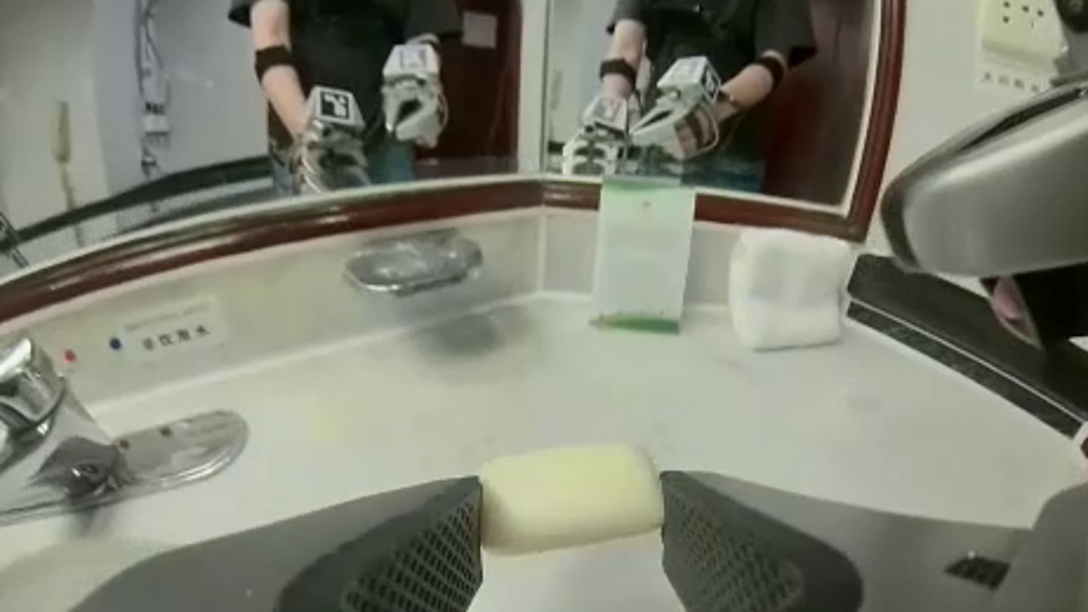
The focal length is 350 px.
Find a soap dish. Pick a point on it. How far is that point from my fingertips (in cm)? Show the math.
Where the fingertips would meet: pixel (590, 464), depth ~ 11.0 cm
Soap dish: pixel (410, 262), depth ~ 27.1 cm
Forward = object depth - fingertip depth = 27.1 - 11.0 = 16.1 cm
Right of the fingertips ~ -13.3 cm
Down from the fingertips ~ -8.5 cm
Straight-line distance = sqrt(forward**2 + right**2 + down**2) = sqrt(16.1**2 + (-13.3)**2 + (-8.5)**2) = 22.5 cm
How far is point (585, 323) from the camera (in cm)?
36.2
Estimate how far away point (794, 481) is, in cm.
19.4
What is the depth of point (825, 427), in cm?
23.4
